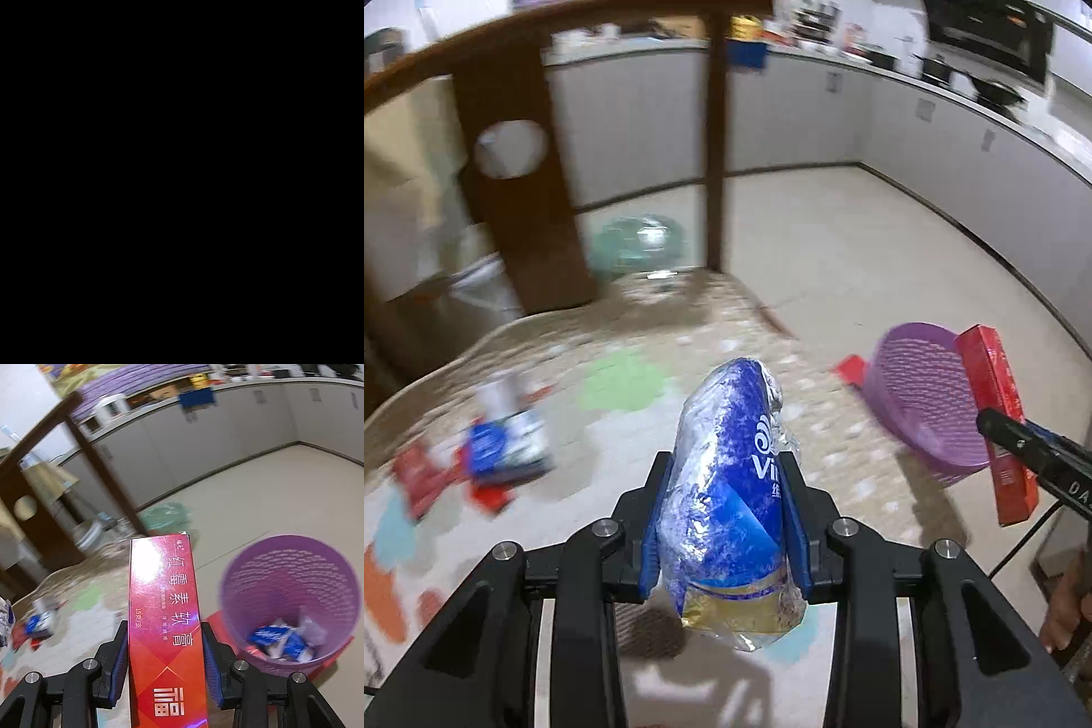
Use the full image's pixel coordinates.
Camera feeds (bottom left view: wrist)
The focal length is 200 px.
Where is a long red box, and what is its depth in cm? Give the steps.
Pixel: (166, 636)
Endpoints: (128, 647), (202, 642)
Apparent size = √((202 − 128)² + (647 − 642)²) = 74 px
Actual size ≈ 3.9 cm
Distance = focal length × actual size ÷ apparent size = 200 × 3.9 ÷ 74 = 10.5 cm
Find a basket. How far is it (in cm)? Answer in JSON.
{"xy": [291, 578], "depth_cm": 32.5}
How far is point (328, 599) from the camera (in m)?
0.260
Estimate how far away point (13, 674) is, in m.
0.324
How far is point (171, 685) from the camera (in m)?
0.089
